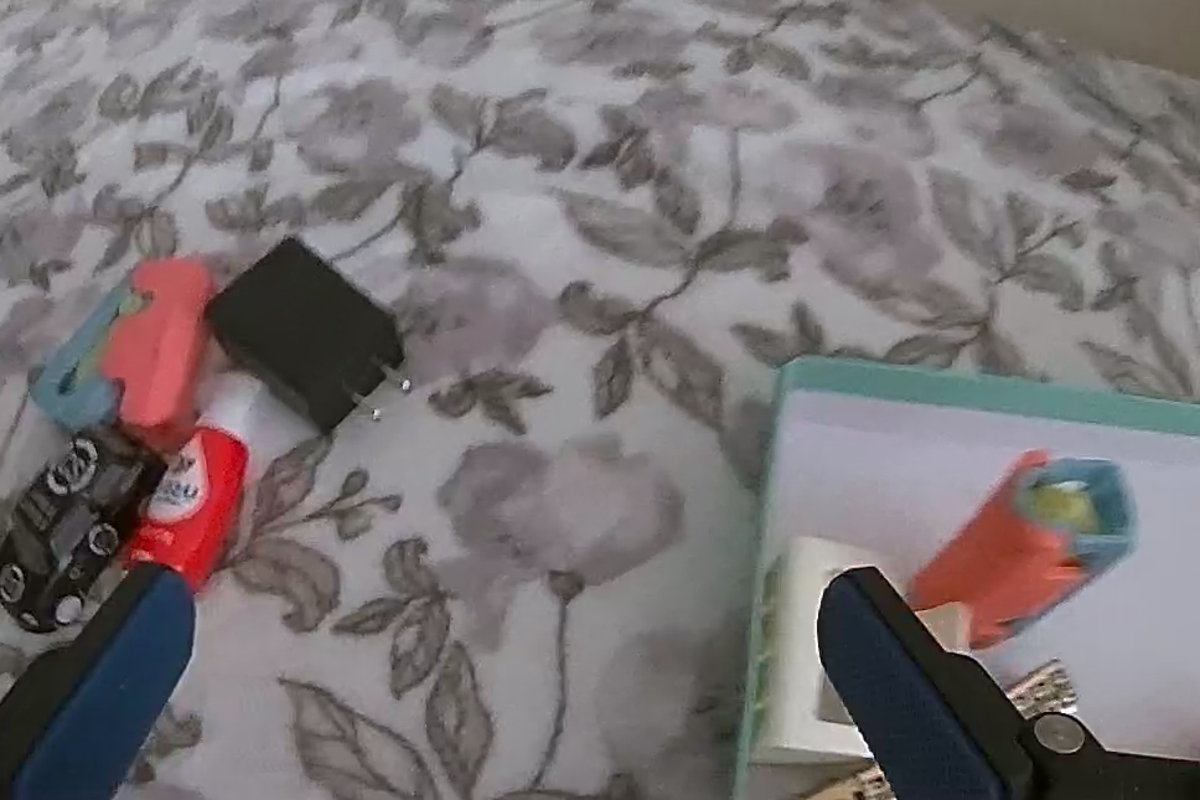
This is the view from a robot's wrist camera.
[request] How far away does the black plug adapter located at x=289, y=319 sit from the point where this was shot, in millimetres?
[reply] Roughly 220 mm.
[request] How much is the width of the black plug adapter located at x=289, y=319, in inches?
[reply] About 1.6 in across.
